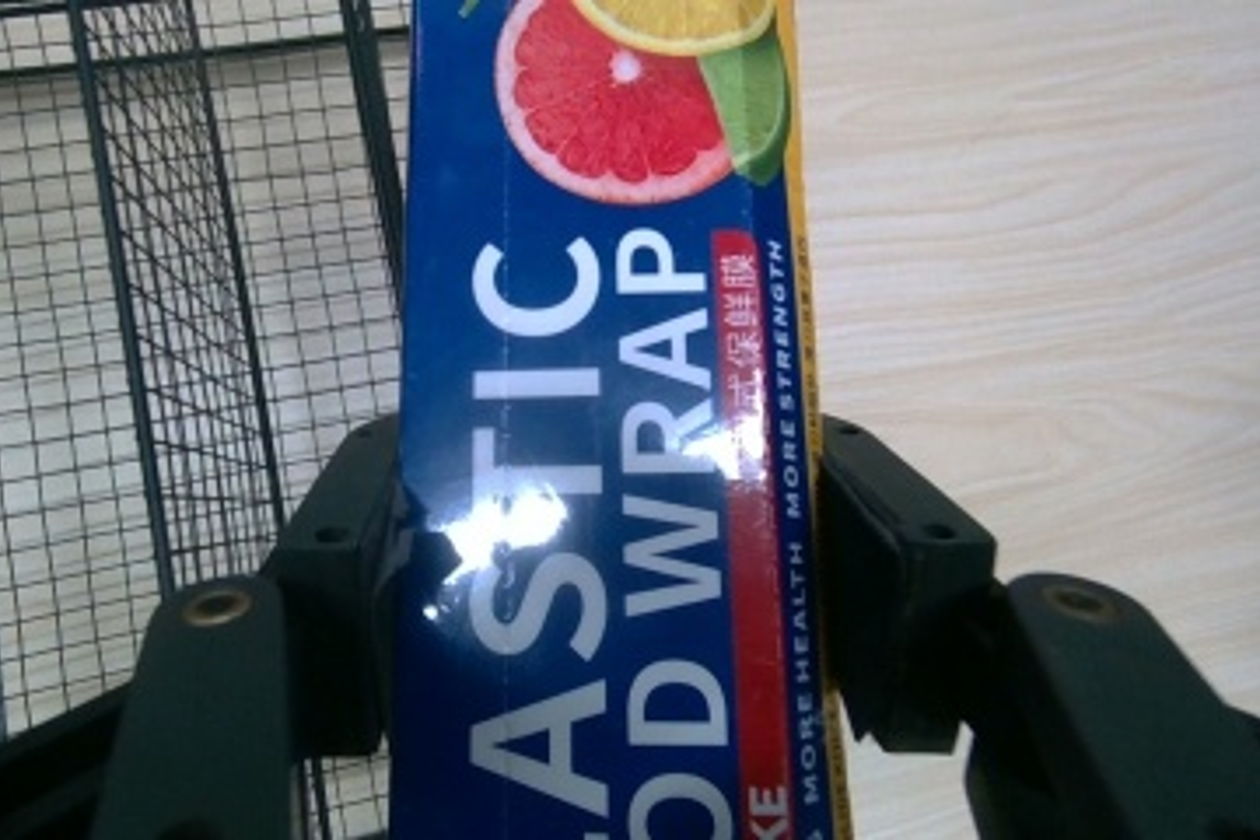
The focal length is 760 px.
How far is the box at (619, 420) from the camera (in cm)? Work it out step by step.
True size ≈ 4.5 cm
Edges: (404, 420), (813, 420)
Size in pixels = 813 - 404 = 409 px
Depth = focal length * true size / size in pixels = 760 * 4.5 / 409 = 8.4 cm
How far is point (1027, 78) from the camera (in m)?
0.394
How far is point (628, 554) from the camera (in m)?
0.080
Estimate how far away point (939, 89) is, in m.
0.387
